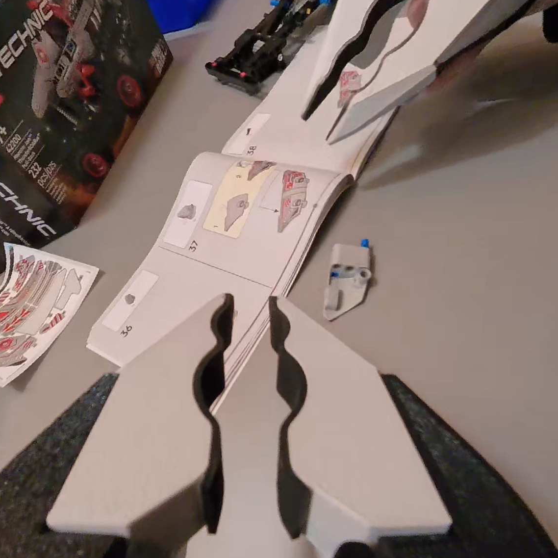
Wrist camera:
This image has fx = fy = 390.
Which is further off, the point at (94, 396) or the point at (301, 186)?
The point at (301, 186)
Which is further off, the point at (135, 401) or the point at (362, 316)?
The point at (362, 316)
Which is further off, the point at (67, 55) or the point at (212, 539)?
The point at (67, 55)
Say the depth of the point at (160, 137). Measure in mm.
419 millimeters
